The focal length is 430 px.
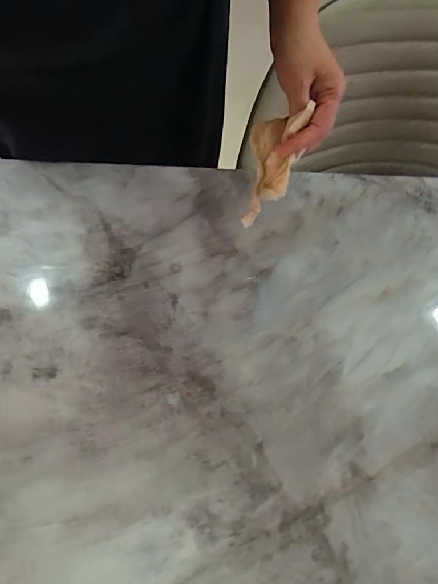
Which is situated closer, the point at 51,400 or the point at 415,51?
the point at 51,400

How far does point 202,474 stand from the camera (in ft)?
1.449

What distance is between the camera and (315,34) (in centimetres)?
42.0

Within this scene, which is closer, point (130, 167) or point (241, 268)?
point (241, 268)

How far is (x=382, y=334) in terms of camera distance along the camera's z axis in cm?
51.3

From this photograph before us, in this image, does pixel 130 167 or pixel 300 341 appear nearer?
pixel 300 341

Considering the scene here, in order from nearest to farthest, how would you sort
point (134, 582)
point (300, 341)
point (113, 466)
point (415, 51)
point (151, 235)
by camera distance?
point (134, 582) → point (113, 466) → point (300, 341) → point (151, 235) → point (415, 51)

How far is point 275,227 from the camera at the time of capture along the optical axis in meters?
0.582

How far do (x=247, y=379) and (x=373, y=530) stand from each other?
19.3 cm

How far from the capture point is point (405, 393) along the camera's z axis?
48.7cm

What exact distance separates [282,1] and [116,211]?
0.313 m

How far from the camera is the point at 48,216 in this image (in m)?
0.576

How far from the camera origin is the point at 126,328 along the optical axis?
0.512 m

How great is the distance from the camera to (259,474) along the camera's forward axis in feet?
1.455

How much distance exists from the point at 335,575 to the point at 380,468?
11.1 centimetres

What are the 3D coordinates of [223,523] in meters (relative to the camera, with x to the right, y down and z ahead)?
(0.004, 0.228, 0.422)

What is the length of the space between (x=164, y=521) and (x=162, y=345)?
0.182 m

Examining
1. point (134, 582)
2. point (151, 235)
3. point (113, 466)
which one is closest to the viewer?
point (134, 582)

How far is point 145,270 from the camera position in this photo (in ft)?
1.781

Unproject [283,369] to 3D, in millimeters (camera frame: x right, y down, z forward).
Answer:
(74, 89, 492)

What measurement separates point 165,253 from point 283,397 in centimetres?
23.1

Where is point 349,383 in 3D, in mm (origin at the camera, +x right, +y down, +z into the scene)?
(149, 105, 490)

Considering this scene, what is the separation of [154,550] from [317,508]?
165 mm
